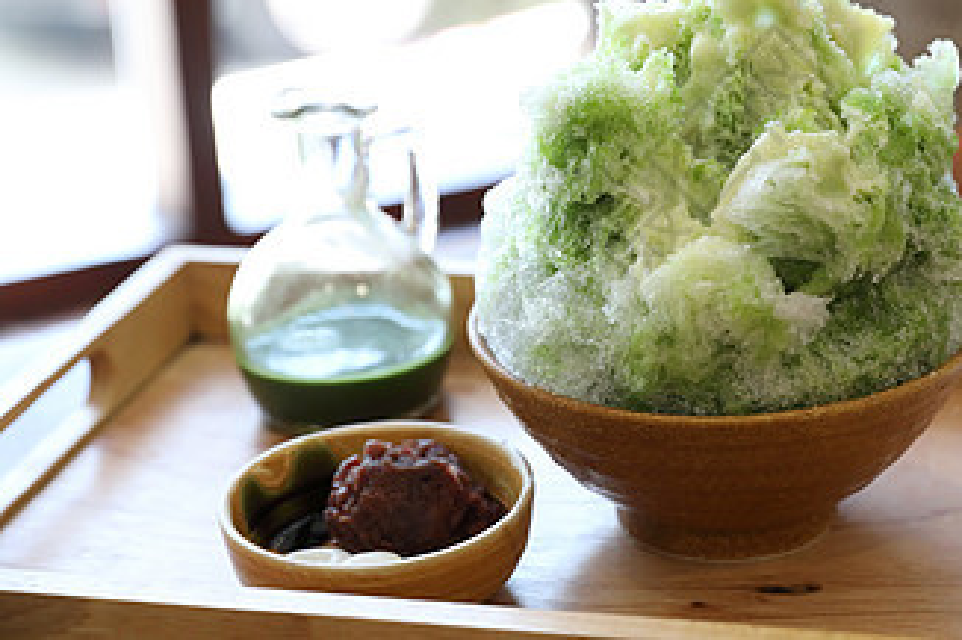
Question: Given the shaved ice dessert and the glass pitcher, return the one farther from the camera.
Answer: The glass pitcher is farther.

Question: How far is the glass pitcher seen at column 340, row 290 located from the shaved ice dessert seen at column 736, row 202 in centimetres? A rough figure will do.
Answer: 21 cm or so.

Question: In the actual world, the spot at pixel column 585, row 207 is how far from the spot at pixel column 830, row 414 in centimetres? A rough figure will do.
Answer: Roughly 9 cm.

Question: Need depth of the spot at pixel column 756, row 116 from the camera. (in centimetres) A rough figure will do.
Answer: Estimated at 78 cm.

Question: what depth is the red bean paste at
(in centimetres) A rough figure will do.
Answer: The depth is 77 cm.

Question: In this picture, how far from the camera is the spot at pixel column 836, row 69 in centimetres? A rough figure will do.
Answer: The depth is 79 cm.

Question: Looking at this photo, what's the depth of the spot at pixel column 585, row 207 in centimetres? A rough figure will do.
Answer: Its depth is about 77 cm.

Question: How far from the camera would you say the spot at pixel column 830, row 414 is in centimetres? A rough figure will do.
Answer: Somewhere near 76 cm.

